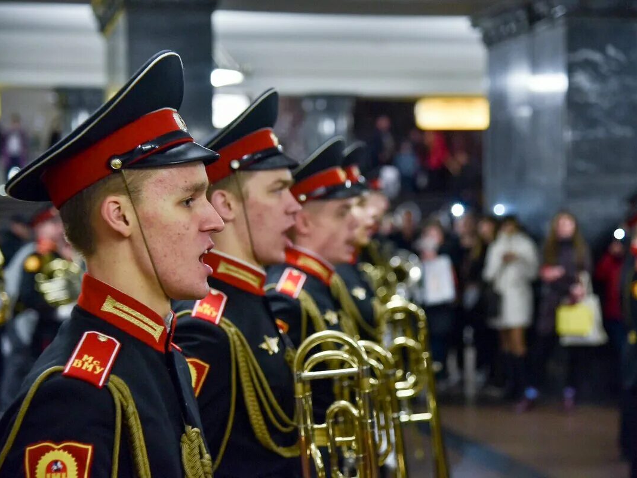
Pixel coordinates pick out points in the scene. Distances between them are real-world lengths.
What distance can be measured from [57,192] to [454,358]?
41.5 feet

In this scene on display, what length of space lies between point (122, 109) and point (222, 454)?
1.18 meters

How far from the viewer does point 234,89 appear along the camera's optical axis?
17998 mm

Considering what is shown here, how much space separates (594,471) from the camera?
7397 mm

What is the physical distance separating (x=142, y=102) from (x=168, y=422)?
658 millimetres

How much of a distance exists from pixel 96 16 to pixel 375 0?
9.97ft

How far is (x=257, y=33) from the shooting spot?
1511 centimetres

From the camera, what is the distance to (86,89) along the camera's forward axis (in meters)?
17.2

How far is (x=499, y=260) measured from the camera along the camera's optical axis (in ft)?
35.1

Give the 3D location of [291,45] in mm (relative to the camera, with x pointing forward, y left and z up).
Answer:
(15981, 416, 2928)

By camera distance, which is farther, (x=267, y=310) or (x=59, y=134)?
(x=59, y=134)

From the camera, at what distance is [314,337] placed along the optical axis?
314 cm

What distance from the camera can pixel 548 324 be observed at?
10.2m

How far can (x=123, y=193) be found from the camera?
2158mm

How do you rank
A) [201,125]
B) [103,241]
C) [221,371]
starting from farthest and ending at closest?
[201,125], [221,371], [103,241]

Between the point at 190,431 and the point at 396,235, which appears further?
the point at 396,235

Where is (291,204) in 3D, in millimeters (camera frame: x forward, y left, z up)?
(3427, 89, 112)

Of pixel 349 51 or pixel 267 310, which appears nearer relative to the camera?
pixel 267 310

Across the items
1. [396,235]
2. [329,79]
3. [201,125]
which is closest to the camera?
[201,125]

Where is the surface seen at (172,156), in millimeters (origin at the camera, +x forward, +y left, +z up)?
(2188, 302, 171)

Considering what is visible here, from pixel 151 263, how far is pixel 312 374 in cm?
103

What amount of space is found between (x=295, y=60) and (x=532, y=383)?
7.87m

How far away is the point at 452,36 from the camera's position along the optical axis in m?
15.3
